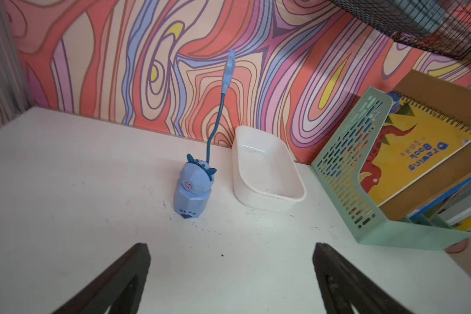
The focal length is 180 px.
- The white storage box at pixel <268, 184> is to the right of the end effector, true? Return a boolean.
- true
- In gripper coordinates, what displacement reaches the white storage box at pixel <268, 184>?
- right by 0.102 metres; down by 0.188 metres; forward by 0.318 metres
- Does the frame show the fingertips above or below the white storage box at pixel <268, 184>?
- below
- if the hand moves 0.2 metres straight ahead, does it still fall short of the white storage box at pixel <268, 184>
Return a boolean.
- true
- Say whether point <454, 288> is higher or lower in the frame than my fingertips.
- lower
